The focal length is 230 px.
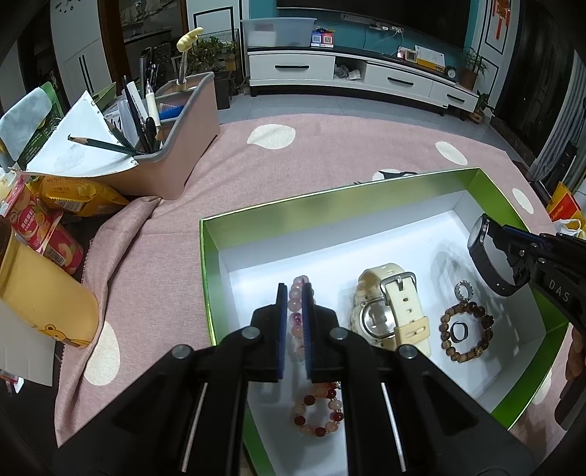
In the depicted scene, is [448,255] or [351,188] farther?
[448,255]

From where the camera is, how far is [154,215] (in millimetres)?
222

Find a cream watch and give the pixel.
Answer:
(392,311)

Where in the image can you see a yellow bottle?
(44, 304)

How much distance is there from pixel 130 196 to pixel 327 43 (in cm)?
166.4

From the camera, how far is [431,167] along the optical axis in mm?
286

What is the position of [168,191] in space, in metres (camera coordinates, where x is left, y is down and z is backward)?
(0.142, -0.046, -0.227)

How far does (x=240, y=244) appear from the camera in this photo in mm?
155

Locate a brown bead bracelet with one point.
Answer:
(467, 330)

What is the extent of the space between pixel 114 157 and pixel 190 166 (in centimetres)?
10.4

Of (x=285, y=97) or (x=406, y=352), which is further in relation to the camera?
(x=285, y=97)

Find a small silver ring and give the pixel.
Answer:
[463, 291]

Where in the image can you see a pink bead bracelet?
(297, 319)

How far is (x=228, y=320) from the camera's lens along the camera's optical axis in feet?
0.398

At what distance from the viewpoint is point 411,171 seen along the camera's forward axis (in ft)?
0.906

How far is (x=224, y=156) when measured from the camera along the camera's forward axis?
281 mm

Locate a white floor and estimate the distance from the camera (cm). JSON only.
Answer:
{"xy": [261, 288], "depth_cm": 17.6}

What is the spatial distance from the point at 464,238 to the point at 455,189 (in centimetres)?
6.2

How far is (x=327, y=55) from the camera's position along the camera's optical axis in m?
1.181

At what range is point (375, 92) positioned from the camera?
142.4 cm

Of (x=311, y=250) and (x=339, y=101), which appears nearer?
(x=311, y=250)

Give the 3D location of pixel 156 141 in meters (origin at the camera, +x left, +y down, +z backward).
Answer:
(0.152, -0.101, -0.203)

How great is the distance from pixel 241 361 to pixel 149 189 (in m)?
0.238
